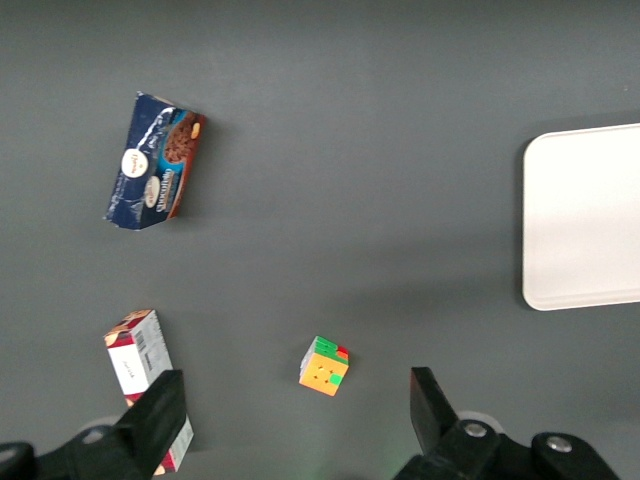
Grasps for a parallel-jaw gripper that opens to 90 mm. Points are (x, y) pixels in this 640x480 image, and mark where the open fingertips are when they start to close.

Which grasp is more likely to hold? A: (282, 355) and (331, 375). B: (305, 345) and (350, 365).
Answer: B

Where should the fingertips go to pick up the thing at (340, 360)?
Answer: [[298, 353], [348, 372]]

